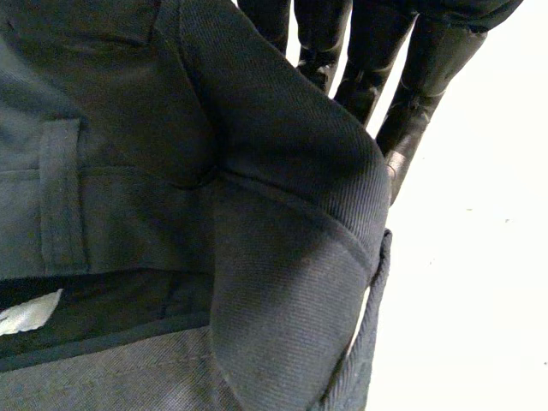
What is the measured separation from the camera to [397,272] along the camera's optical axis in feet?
2.13

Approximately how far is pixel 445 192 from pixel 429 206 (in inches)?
1.58

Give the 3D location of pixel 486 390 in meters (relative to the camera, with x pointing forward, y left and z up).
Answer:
(0.586, -0.378, -0.329)

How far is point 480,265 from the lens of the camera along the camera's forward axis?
1.991 feet

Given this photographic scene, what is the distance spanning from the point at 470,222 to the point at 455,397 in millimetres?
317

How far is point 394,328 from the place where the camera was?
64.0cm

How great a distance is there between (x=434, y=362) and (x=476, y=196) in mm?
316

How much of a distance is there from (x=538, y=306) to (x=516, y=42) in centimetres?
47.9

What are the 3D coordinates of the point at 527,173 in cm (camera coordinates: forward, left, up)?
(59.7, -45.7, 5.2)

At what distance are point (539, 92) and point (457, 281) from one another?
370 millimetres

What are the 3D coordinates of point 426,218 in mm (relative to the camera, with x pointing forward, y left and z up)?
(642, -297, -31)

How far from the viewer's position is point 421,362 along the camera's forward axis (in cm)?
62.0

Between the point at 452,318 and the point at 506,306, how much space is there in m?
0.09

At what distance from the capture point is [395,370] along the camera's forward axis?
63.2cm

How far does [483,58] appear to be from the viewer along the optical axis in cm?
63.9

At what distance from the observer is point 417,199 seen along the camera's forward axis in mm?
650

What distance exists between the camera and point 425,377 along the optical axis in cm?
61.6

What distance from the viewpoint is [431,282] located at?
2.061ft
